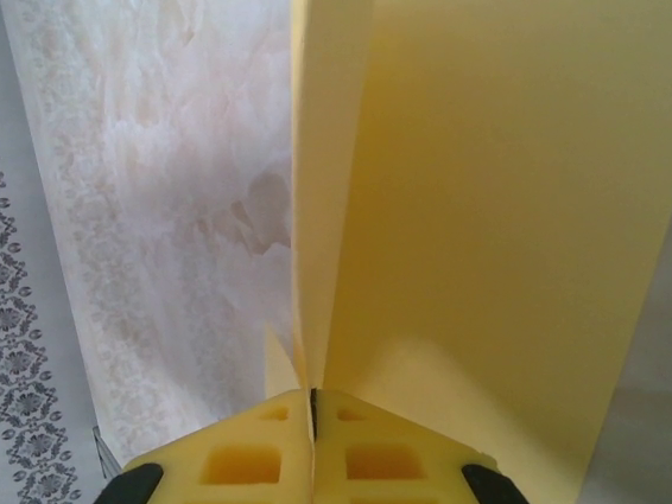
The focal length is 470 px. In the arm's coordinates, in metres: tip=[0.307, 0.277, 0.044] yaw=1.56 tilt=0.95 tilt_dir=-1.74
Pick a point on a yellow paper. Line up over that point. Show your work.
Yellow paper: pixel (524, 138)
Going straight down, the gripper lands at: (425, 359)
Offset right in the image: about 0.017 m
Offset up in the image: about 0.054 m
Image right, in the arm's axes = (cos(yaw), sin(yaw)) = (cos(1.56), sin(1.56)) = (0.011, 1.000)
Image up, in the arm's axes = (-sin(yaw), cos(yaw)) = (-1.000, 0.011)
Move = offset right * image right + offset up * image up = 0.017 * (0.011, 1.000) + 0.054 * (-1.000, 0.011) = (-0.054, 0.018) m
Goal = tip + move = (0.307, 0.277) + (-0.054, 0.018) = (0.253, 0.295) m
Length of the move = sqrt((-0.054)^2 + 0.018^2) = 0.057 m
Already lined up (within 0.02 m)? 0.057 >= 0.02, so no
